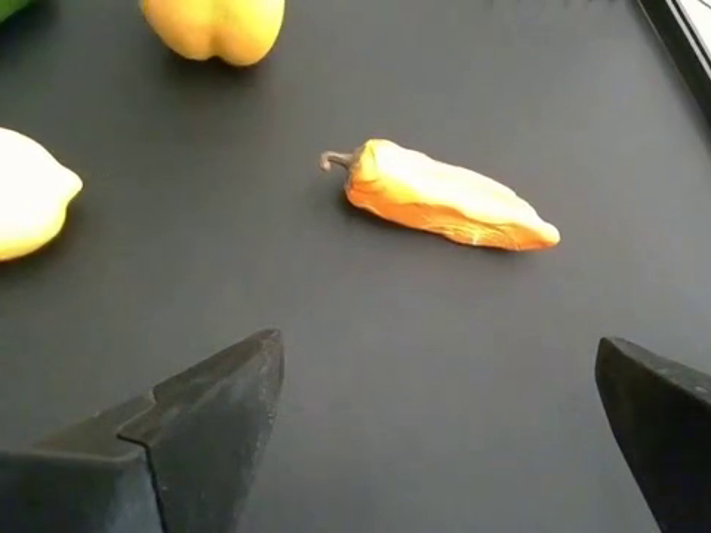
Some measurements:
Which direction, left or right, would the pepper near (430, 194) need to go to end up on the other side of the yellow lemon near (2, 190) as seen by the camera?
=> left
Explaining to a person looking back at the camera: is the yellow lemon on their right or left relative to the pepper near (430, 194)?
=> right
